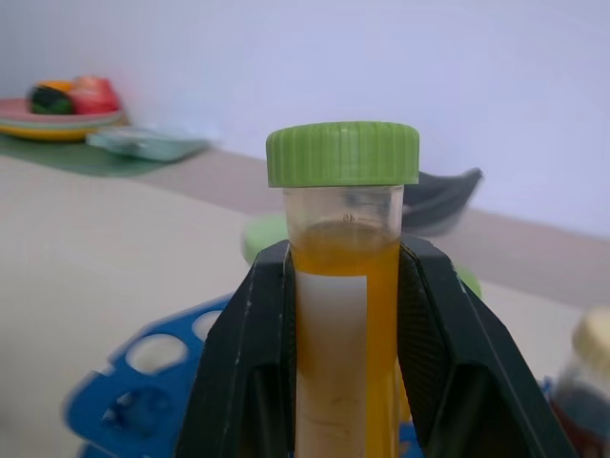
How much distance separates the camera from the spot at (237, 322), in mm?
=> 64 mm
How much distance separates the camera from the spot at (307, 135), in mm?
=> 68 mm
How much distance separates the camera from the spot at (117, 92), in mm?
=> 673 mm
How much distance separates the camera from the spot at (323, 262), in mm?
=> 75 mm
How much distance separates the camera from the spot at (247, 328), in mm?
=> 62 mm
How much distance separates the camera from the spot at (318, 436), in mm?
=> 84 mm
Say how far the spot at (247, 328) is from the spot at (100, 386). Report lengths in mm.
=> 141 mm
